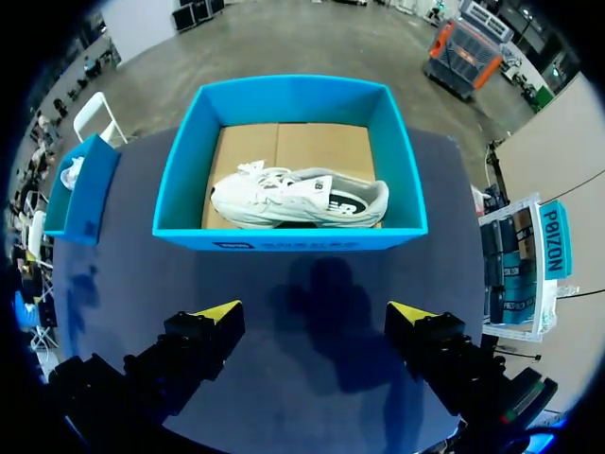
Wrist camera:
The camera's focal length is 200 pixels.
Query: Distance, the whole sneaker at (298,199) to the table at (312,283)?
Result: around 16.2 centimetres
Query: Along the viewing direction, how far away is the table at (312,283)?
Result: around 34.6 centimetres
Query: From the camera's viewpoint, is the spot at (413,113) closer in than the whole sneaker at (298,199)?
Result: no
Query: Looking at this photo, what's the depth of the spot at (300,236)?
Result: around 22.8 centimetres
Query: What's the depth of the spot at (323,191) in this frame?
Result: around 25.9 centimetres
